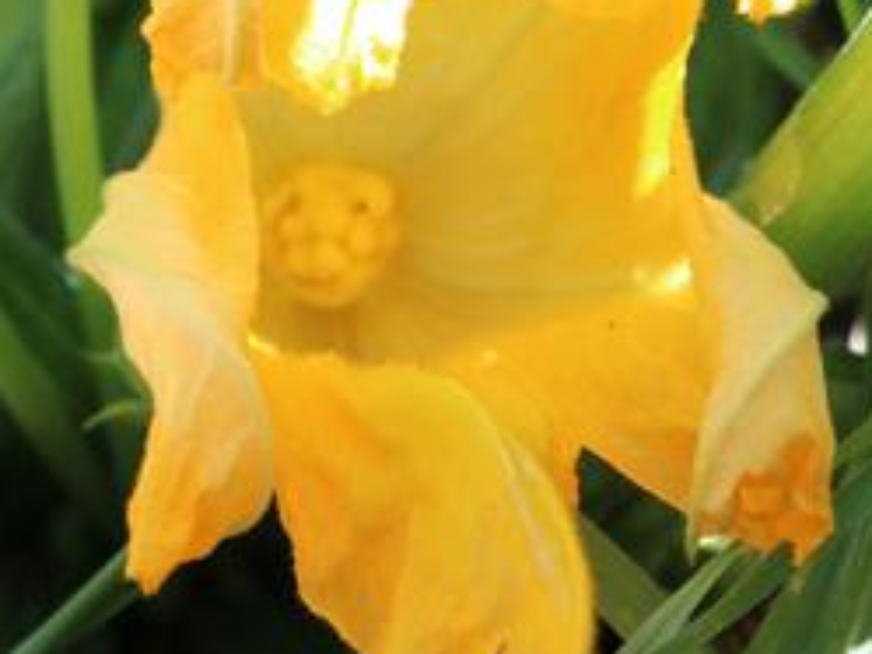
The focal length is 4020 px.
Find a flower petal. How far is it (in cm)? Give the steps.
Pixel: (187, 330)
Opposite edges: (183, 85), (194, 557)
Apparent size = √((194 − 183)² + (557 − 85)²) = 472 px
Physical size ≈ 6.8 cm
Distance = focal length × physical size / apparent size = 4020 × 6.8 / 472 = 57.9 cm
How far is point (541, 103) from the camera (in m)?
0.661
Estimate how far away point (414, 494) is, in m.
0.596
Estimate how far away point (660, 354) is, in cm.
61.7
